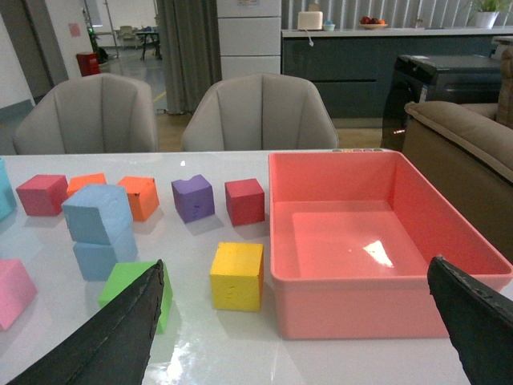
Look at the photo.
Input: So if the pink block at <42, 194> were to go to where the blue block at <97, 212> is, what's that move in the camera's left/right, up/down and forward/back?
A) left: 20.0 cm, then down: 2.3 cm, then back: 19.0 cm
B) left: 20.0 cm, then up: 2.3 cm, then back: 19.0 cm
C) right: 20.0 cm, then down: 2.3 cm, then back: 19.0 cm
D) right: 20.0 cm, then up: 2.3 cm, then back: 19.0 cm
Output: C
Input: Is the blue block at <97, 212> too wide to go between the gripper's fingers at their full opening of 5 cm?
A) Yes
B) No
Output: A
